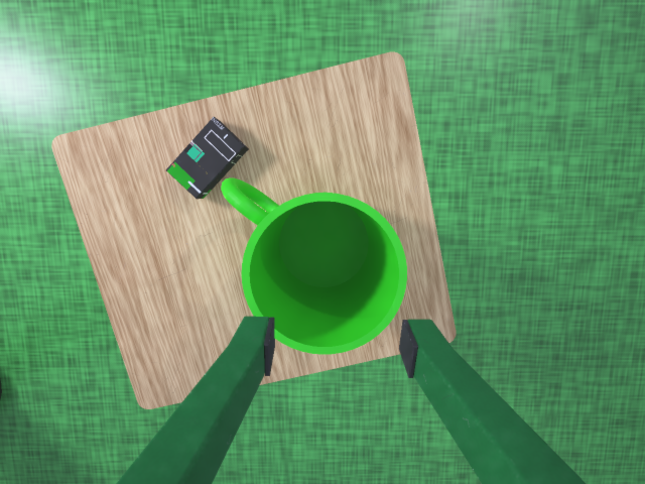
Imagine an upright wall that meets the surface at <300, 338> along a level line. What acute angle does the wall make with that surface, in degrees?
1
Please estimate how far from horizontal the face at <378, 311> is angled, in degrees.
90
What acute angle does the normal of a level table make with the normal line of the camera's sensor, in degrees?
8
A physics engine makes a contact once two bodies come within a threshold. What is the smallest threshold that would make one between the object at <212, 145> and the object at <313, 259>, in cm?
3.0
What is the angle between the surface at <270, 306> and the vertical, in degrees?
0
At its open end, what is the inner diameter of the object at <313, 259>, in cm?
8.2
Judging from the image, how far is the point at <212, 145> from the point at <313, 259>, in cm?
12.6
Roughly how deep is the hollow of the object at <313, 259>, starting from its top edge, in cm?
11.8
